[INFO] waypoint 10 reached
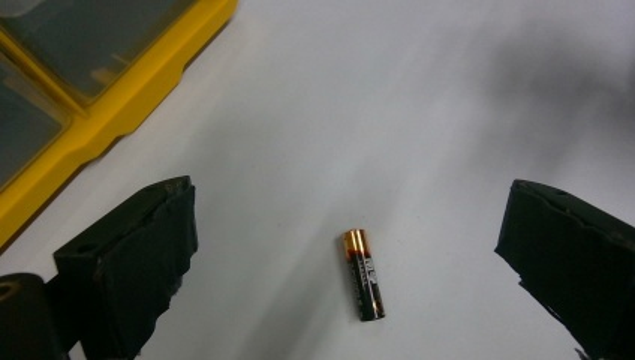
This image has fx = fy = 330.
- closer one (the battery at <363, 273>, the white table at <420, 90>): the battery
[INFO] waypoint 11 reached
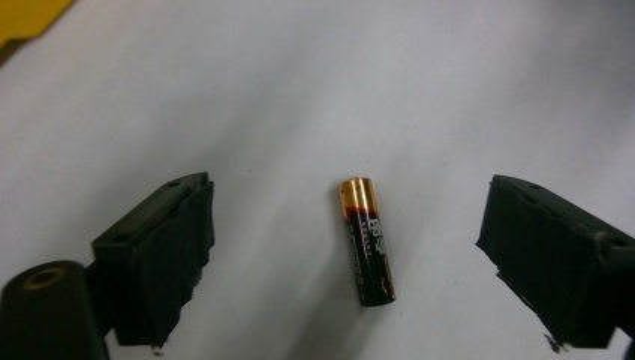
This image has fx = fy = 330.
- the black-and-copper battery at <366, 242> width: 0.013 m
